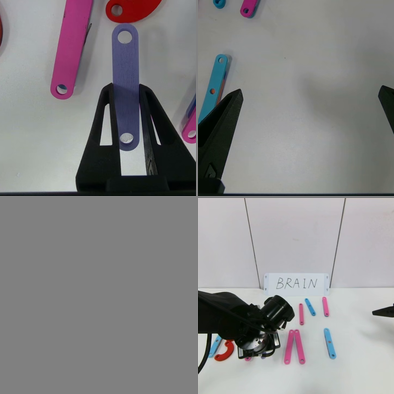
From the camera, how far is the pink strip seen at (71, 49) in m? 0.148 m
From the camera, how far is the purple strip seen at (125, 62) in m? 0.119 m
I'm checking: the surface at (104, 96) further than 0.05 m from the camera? Yes
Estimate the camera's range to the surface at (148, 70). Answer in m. 0.158 m
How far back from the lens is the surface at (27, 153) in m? 0.187 m
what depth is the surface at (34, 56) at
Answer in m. 0.160 m
